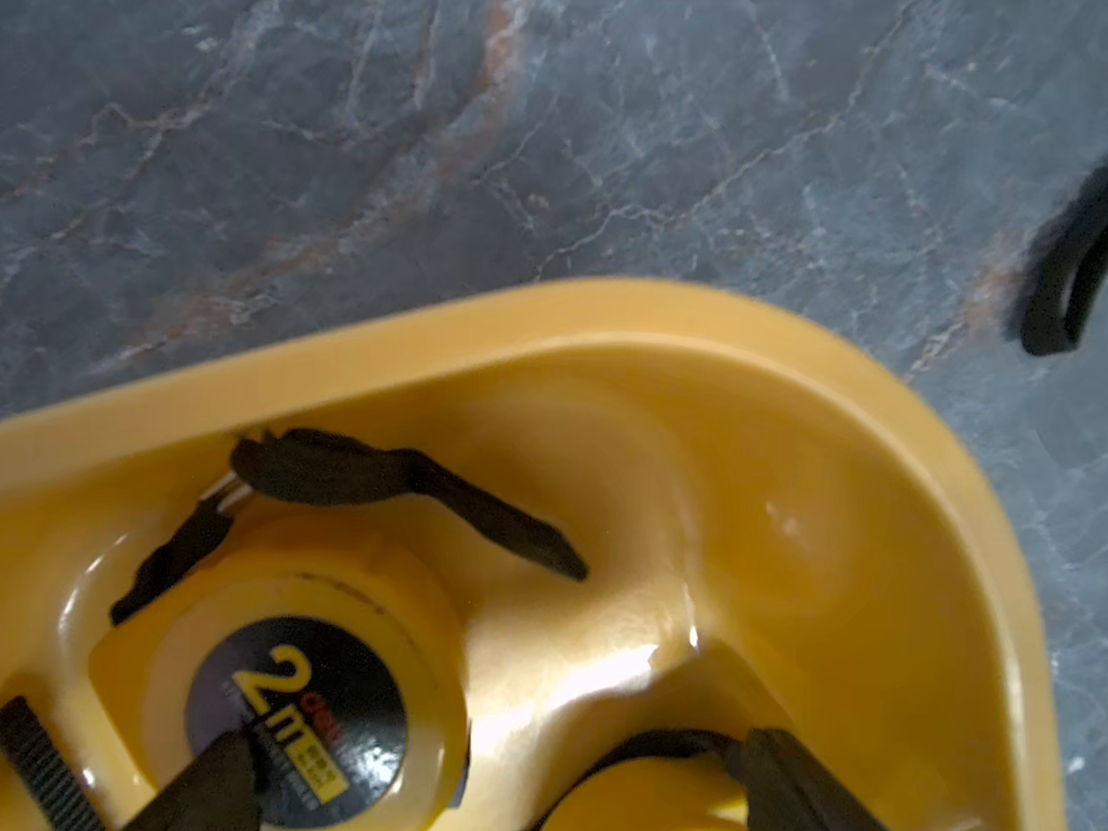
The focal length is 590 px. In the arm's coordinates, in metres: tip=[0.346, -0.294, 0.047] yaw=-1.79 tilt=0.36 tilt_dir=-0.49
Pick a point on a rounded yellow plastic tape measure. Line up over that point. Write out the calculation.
Rounded yellow plastic tape measure: pixel (303, 641)
Going straight down, the gripper lands at: (479, 675)
Offset right in the image ≈ -0.029 m
Offset up in the image ≈ 0.022 m
Image right, in the arm's axes = (cos(yaw), sin(yaw)) = (cos(-1.79), sin(-1.79)) = (-0.217, -0.976)
Image up, in the arm's axes = (-sin(yaw), cos(yaw)) = (0.976, -0.217)
Move = offset right · image right + offset up · image up = -0.029 · (-0.217, -0.976) + 0.022 · (0.976, -0.217) = (0.028, 0.024) m
Goal = tip + move = (0.346, -0.294) + (0.028, 0.024) = (0.374, -0.270) m
Length of the move = √(0.028² + 0.024²) = 0.037 m
Lined up already (within 0.02 m)? 0.037 ≥ 0.02, so no
